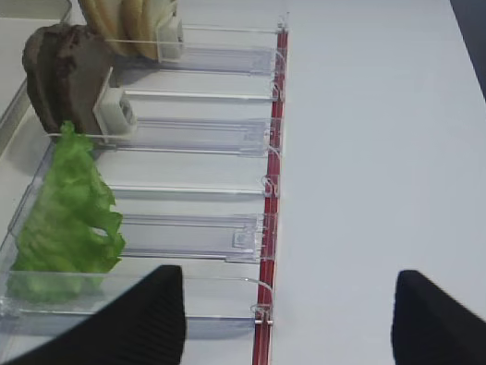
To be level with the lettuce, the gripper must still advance 14.4cm.
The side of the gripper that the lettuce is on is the left.
